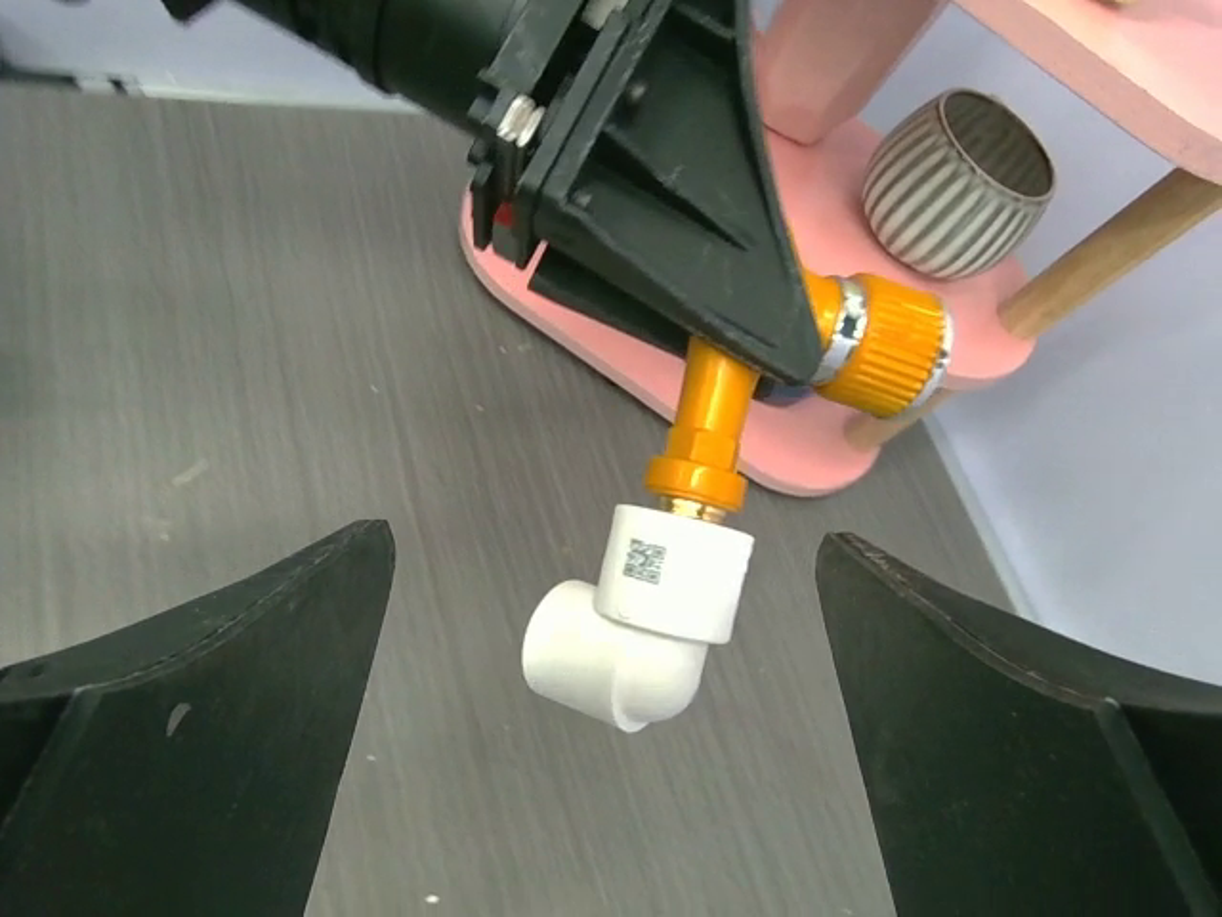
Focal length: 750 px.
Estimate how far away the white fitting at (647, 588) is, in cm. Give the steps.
Actual size ~ 5.2 cm
Opposite edges: (593, 715), (678, 517)
Apparent size = sqrt((678 - 593)**2 + (715 - 517)**2) = 215 px
Depth = focal length * actual size / apparent size = 750 * 5.2 / 215 = 18.1 cm
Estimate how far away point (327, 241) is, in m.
0.549
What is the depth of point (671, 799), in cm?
45.8
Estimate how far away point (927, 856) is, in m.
0.097
